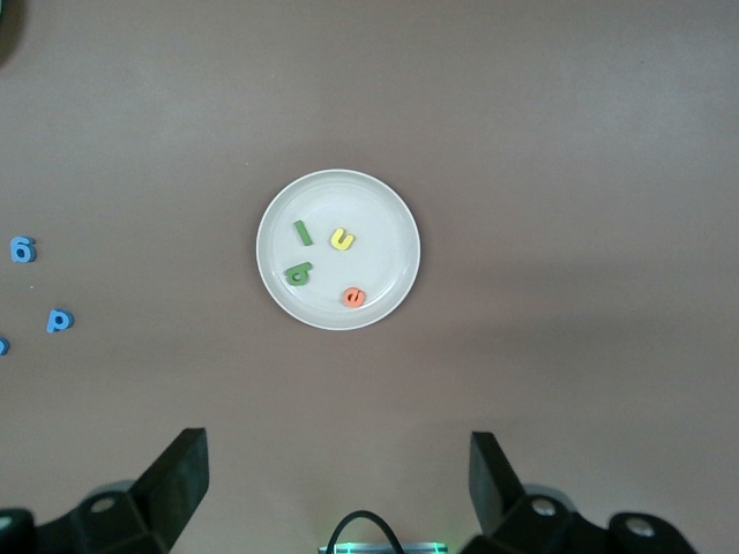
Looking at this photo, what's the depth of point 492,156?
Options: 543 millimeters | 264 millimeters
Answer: 543 millimeters
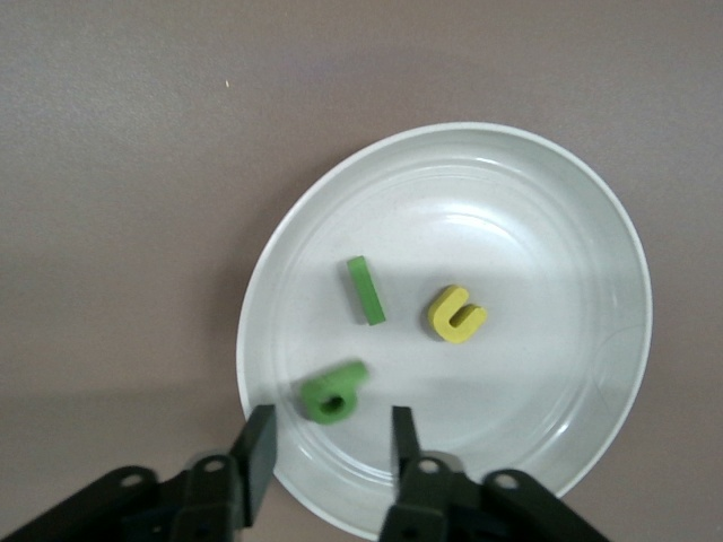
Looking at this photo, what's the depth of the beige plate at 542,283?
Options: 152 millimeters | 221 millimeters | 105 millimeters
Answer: 221 millimeters
